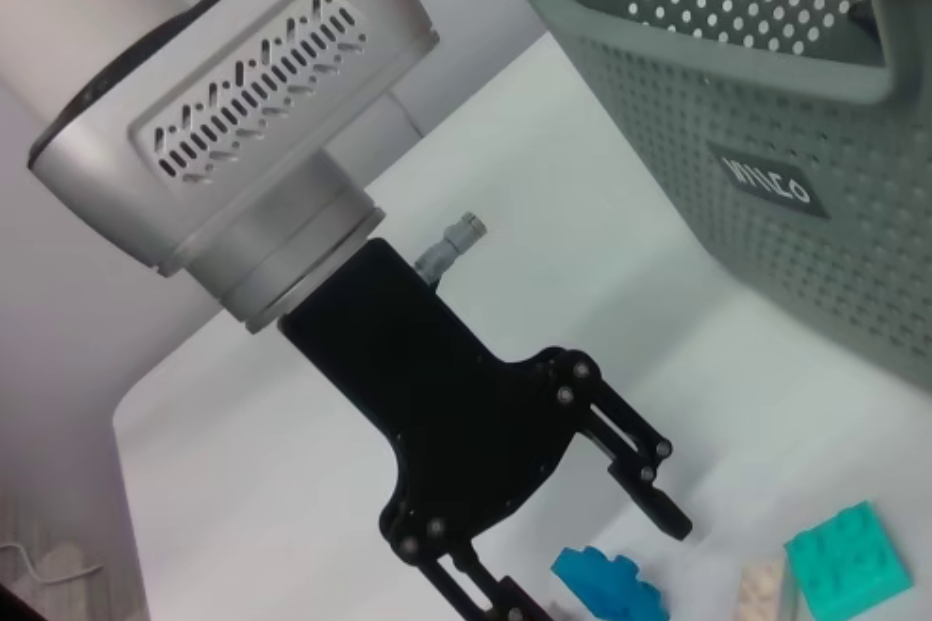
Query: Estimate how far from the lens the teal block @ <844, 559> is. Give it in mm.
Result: 363 mm
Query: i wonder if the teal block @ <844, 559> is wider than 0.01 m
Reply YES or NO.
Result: YES
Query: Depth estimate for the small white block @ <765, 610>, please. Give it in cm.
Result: 36.8 cm
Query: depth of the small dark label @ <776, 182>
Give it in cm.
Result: 35.4 cm
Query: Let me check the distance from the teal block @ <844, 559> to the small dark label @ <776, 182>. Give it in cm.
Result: 12.1 cm
